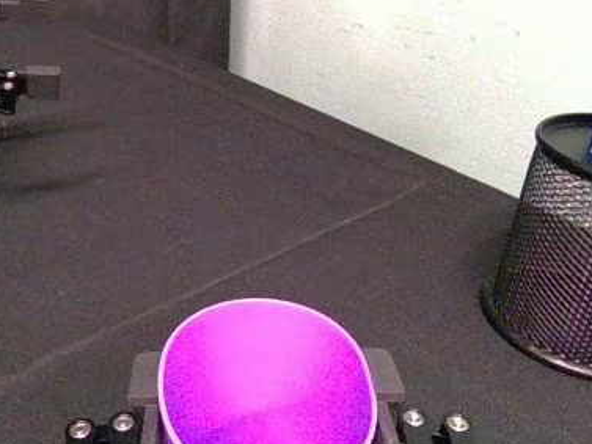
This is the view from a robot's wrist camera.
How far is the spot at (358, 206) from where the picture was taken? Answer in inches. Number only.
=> 16.6
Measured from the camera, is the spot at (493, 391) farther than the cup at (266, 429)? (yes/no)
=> yes
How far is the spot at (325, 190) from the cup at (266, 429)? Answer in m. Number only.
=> 0.272
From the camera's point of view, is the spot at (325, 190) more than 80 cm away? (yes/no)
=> no
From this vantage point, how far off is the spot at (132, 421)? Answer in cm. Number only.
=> 14.2
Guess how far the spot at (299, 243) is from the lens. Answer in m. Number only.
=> 0.378
